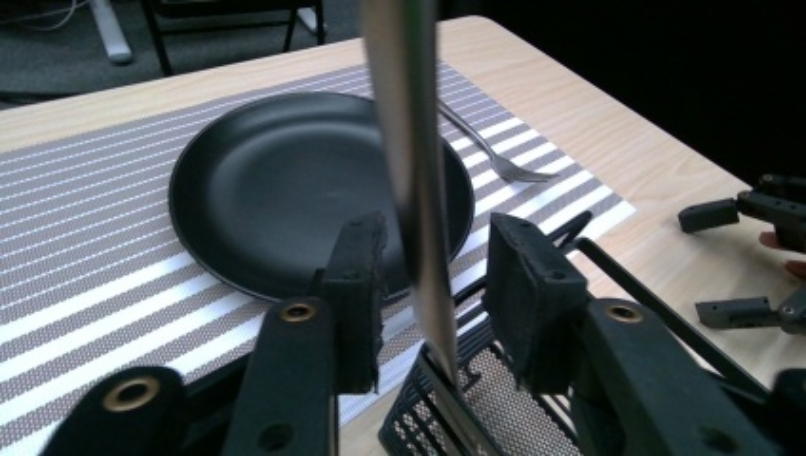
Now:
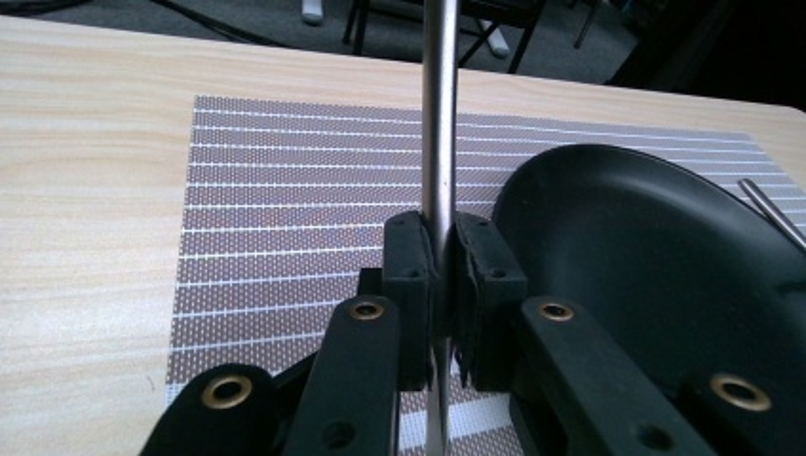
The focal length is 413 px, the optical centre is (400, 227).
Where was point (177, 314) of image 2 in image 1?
out of view
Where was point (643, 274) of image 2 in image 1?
[312, 170]
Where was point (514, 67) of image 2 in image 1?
[321, 40]
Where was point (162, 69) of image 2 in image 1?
out of view
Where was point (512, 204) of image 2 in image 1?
[195, 158]
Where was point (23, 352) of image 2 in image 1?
out of view
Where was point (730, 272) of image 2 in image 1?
[377, 148]
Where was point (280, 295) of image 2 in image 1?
[37, 270]
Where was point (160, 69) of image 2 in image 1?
out of view
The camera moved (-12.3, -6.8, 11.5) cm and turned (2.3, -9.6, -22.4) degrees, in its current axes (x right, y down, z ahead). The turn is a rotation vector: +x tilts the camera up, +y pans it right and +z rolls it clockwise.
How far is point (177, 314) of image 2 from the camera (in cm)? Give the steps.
In image 1: out of view, so can't triangulate
Depth by eye ≈ 15.1 cm
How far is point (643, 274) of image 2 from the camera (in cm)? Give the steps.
In image 1: (312, 170)
Lens distortion: small
Corrected for the turn = (312, 170) rotated by (-2.3, 9.6, 22.4) degrees = (405, 172)
Shift in x = 405 - 643 = -238 px
Pixels from centre = 405 - 400 = 5 px
Depth = (focal length · move right - pixels from centre · move ahead) / shift = (413 · (-12.3) - 5 · 11.5) / (-238) = (-5079.9 - 57.5) / (-238) = -5137.4 / (-238) = 21.6 cm
